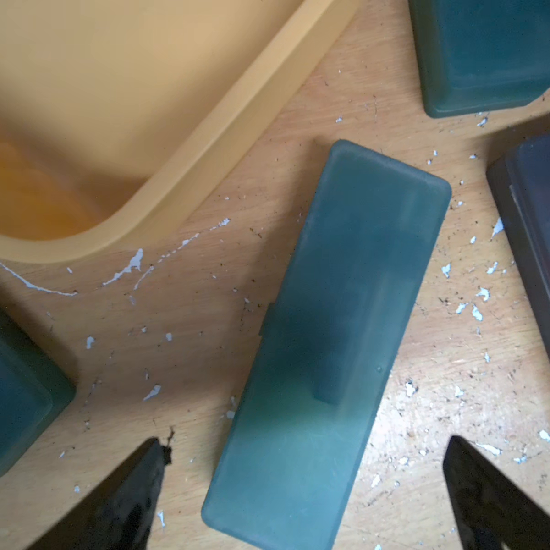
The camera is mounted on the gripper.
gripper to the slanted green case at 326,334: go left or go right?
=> Right.
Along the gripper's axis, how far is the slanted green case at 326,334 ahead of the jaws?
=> About 67 millimetres.
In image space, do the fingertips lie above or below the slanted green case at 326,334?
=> Below.
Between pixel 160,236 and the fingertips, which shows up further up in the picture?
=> Pixel 160,236.
